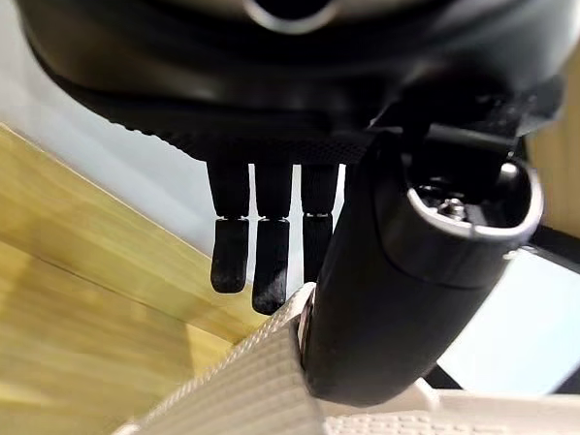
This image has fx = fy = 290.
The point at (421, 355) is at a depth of 6.5 centimetres.
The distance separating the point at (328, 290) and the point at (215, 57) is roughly 5.1 centimetres.
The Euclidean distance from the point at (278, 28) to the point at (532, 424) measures 11.2 centimetres.
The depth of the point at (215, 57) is 4.9 centimetres.
